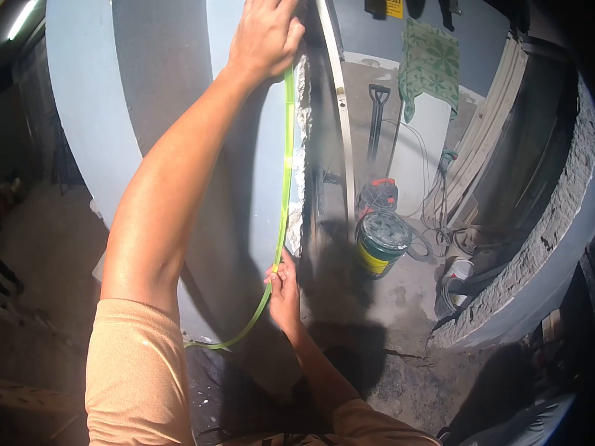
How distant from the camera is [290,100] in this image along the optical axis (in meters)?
0.32

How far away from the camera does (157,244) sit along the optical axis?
0.562 ft

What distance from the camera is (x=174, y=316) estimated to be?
179 mm

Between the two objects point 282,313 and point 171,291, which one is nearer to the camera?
point 171,291

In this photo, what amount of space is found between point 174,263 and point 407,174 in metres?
1.67

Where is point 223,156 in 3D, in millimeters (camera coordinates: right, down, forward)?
(-136, -127, 402)

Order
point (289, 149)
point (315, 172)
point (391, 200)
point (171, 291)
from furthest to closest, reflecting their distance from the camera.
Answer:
point (315, 172) > point (391, 200) > point (289, 149) > point (171, 291)

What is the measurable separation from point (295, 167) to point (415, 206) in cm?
154.9

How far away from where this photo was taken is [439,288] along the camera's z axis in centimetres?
119.9

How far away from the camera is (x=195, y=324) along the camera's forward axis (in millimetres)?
544

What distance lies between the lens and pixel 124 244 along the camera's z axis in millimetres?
152

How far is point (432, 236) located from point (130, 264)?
71.43 inches

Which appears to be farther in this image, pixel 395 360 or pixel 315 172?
pixel 315 172

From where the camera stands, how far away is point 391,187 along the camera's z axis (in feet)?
4.57

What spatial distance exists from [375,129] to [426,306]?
1239 millimetres

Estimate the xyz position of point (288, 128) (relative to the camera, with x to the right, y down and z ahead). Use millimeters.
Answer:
(-10, -153, 345)

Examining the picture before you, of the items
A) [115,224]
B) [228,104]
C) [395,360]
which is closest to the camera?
[115,224]

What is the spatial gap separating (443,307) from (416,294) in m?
0.21

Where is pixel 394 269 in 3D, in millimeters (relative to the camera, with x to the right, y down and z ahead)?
(635, 290, 1361)

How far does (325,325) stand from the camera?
1.09m

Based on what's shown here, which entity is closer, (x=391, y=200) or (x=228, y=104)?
(x=228, y=104)

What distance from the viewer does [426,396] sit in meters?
0.71

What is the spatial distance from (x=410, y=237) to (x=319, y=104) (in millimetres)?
1029
